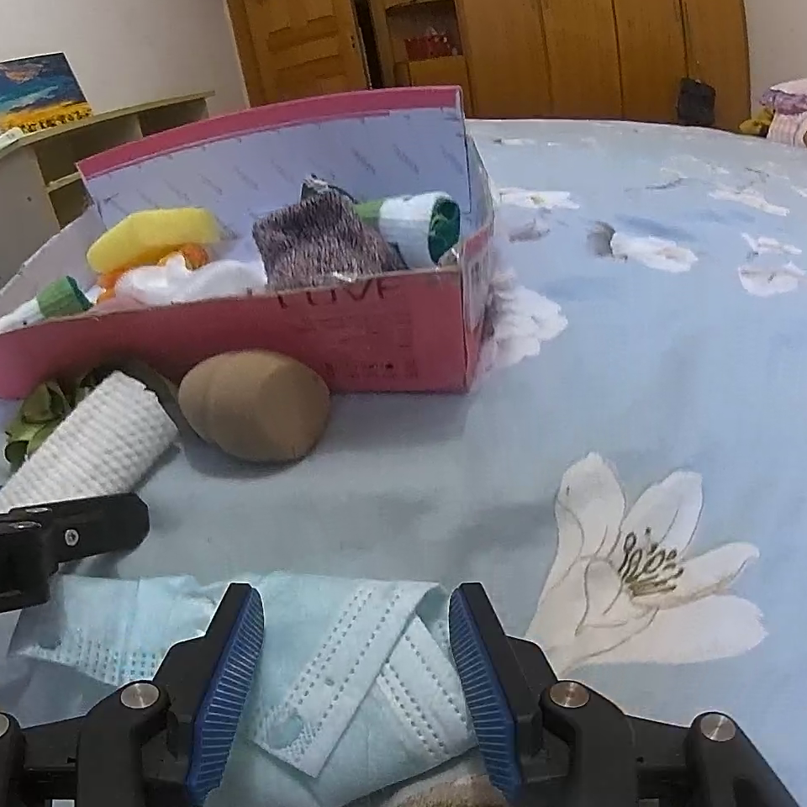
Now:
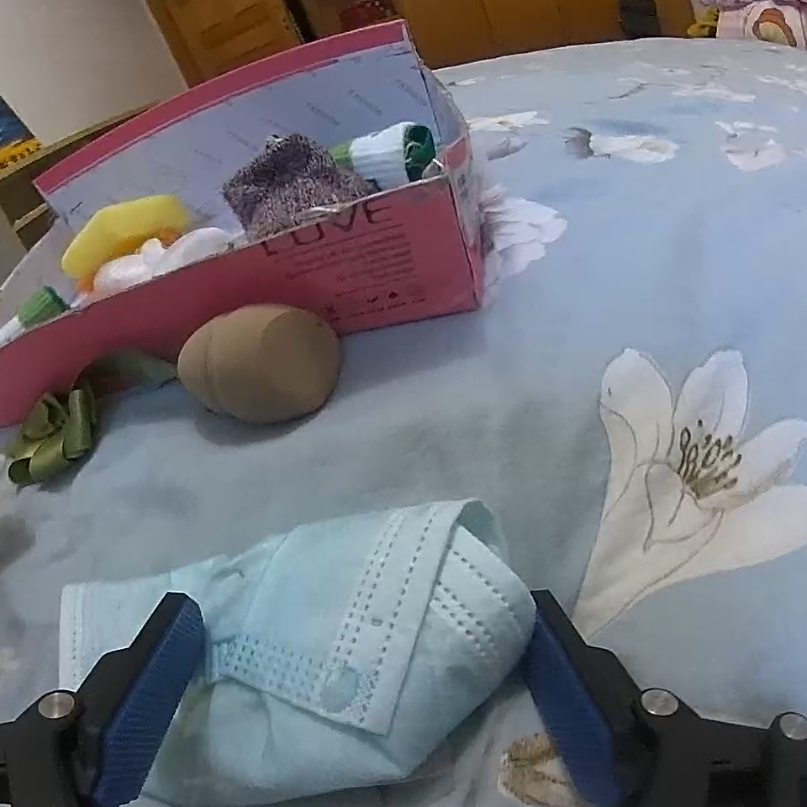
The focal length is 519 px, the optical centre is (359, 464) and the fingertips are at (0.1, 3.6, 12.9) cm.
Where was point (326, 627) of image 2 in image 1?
[284, 676]
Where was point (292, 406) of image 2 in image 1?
[276, 452]
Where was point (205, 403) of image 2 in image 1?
[196, 431]
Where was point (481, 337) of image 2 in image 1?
[462, 422]
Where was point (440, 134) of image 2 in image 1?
[468, 211]
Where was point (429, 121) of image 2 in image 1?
[462, 194]
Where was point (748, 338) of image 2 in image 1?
[713, 462]
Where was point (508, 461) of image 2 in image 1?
[464, 540]
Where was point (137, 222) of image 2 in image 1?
[167, 232]
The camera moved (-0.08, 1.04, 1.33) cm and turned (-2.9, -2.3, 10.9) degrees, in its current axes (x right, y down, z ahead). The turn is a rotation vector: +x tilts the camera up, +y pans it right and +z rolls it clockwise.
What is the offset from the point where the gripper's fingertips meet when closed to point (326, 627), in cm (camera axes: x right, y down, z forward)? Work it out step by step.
In image 1: (284, 676)
Lens distortion: too large to triangulate
Estimated depth ≈ 9.9 cm
Right of the camera = (x - centre x) × depth / focal length = (326 - 359) × 9.9 / 519 = -0.6 cm
Down from the camera = (y - centre y) × depth / focal length = (627 - 464) × 9.9 / 519 = 3.1 cm
From the fingertips = (right, down, depth) - fingertips = (-0.6, 3.1, 9.9) - (0.1, 3.6, 12.9) = (-0.7, -0.5, -3.0) cm
Is that point where the fingertips would close? maybe
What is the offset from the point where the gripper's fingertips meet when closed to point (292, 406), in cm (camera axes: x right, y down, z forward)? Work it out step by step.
In image 1: (276, 452)
Lens distortion: small
Corrected for the turn = (276, 452) rotated by (2.9, 2.3, -10.9) degrees = (294, 440)
Shift in y = 440 - 406 = 34 px
Pixels from centre = 440 - 464 = -24 px
Depth = (focal length × move down - pixels from centre × move ahead) / shift = (519 × 1.04 - (-24) × 1.33) / 34 = (539.76 - (-31.92)) / 34 = 571.68 / 34 = 16.8 cm
Right of the camera = (x - centre x) × depth / focal length = (292 - 359) × 16.8 / 519 = -2.2 cm
Down from the camera = (y - centre y) × depth / focal length = (406 - 464) × 16.8 / 519 = -1.9 cm
From the fingertips = (right, down, depth) - fingertips = (-2.2, -1.9, 16.8) - (0.1, 3.6, 12.9) = (-2.3, -5.5, 3.9) cm
Is that point where the fingertips would close? no
